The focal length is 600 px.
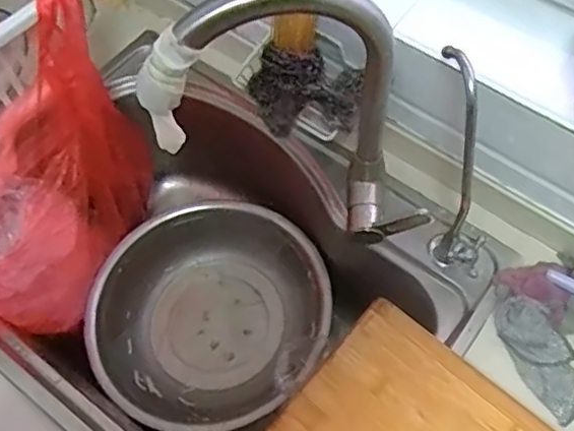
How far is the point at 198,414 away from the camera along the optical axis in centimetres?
73.4

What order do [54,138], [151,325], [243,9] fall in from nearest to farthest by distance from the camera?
[243,9] < [54,138] < [151,325]

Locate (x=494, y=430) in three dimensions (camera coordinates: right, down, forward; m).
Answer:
(0.196, 0.203, 0.554)

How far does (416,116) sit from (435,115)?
0.022 metres

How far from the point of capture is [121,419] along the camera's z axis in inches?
27.08

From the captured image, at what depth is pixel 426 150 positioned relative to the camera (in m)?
0.720

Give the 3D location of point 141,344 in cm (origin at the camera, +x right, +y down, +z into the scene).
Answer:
(-18.8, 16.7, 79.4)

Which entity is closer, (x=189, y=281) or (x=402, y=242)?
(x=402, y=242)

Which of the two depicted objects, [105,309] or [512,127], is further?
[105,309]

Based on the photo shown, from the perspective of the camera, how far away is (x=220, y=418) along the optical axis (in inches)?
29.01

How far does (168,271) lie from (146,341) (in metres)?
0.099

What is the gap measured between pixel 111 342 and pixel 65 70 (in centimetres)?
33.7

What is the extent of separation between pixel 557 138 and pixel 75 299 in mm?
609

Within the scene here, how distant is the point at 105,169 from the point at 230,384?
32.9 cm

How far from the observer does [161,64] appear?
0.425m

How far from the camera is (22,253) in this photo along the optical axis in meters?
0.708

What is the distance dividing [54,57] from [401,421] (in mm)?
538

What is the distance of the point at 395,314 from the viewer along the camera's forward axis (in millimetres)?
612

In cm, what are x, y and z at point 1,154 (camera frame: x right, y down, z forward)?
(-32.6, -7.0, 71.4)

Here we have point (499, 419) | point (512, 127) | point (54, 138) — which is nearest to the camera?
point (499, 419)

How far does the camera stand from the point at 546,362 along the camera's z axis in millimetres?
605

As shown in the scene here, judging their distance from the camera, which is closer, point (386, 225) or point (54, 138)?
point (386, 225)

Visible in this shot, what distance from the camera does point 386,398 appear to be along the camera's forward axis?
22.69 inches
